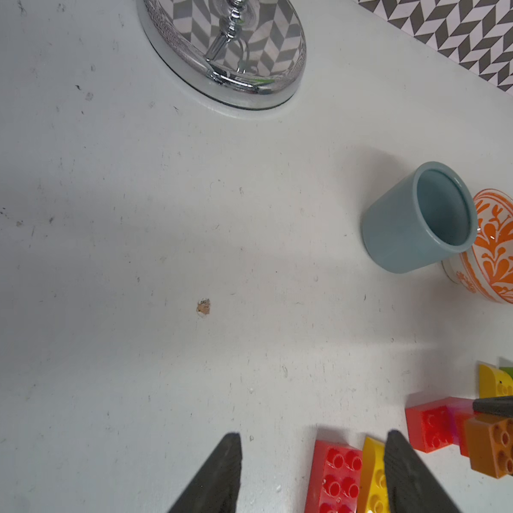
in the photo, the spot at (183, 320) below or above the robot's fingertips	Above.
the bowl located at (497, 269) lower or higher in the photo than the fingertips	Higher.
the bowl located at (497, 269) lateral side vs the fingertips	Right.
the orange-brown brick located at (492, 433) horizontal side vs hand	Right.
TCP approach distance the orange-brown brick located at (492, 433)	74 millimetres.
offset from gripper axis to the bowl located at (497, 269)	230 millimetres to the right and 56 millimetres down.
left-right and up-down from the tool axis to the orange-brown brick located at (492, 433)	137 millimetres to the right and 99 millimetres down.
